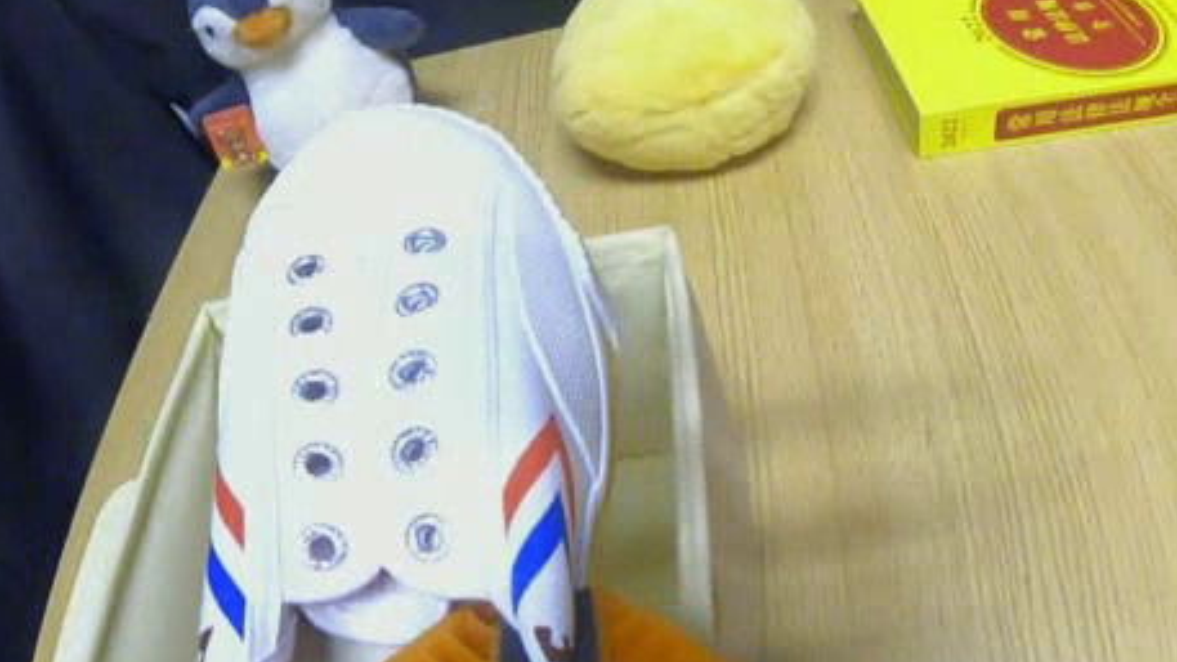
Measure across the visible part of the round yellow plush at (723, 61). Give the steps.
True size ~ 16.7 cm
Endpoints: (552, 61), (817, 61)
Apparent size = 817 - 552 = 265 px
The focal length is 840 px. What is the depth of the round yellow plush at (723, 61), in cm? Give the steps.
Depth = focal length * true size / apparent size = 840 * 16.7 / 265 = 52.9 cm
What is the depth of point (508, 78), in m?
0.707
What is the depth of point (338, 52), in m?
0.581
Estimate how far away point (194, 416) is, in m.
0.298
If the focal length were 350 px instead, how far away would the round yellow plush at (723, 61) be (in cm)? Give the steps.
Depth = focal length * true size / apparent size = 350 * 16.7 / 265 = 22.1 cm
